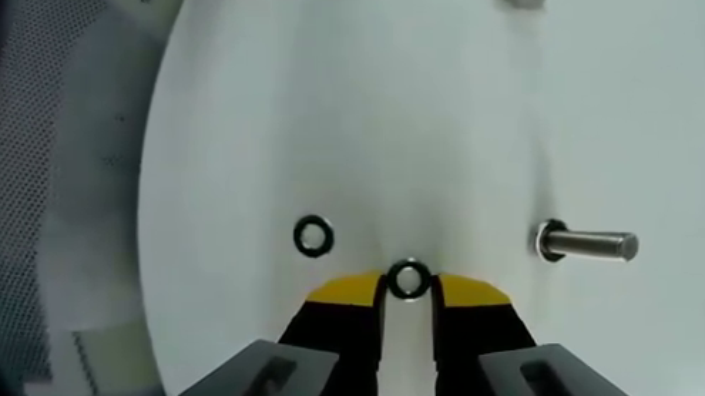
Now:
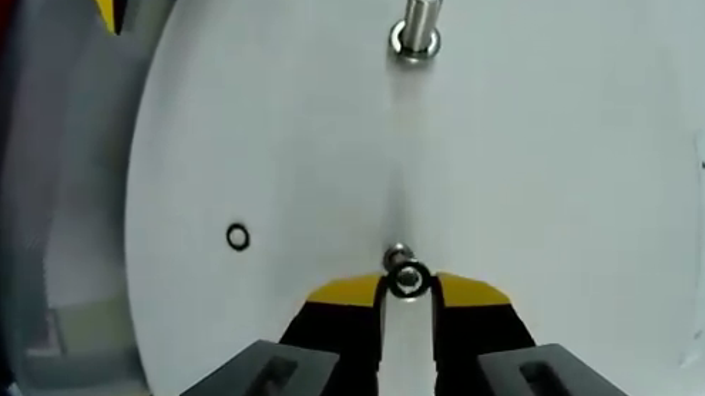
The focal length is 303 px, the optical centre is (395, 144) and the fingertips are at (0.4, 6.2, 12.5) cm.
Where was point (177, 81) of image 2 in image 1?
[206, 41]
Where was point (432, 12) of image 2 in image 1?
out of view
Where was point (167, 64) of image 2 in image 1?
[192, 28]
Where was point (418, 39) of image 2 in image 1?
out of view
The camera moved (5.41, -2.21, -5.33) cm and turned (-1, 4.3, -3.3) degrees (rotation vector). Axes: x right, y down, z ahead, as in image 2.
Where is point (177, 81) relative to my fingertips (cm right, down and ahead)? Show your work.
Match in image 1: (206, 41)
Lens distortion: too large to triangulate
Estimated depth ≈ 19.9 cm
Right of the camera ≈ -18.0 cm
Down from the camera ≈ -5.2 cm
From the fingertips = (right, down, depth) − fingertips = (-18.0, -5.2, 19.9) − (0.4, 6.2, 12.5) = (-18.4, -11.4, 7.4) cm
Between the fingers? no
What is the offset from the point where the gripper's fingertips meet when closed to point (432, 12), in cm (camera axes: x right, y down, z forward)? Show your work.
Match in image 1: out of view, so can't triangulate
Estimated depth ≈ 15.6 cm
Right of the camera ≈ 2.1 cm
Down from the camera ≈ -7.3 cm
From the fingertips = (right, down, depth) − fingertips = (2.1, -7.3, 15.6) − (0.4, 6.2, 12.5) = (1.7, -13.5, 3.1) cm
Between the fingers? no
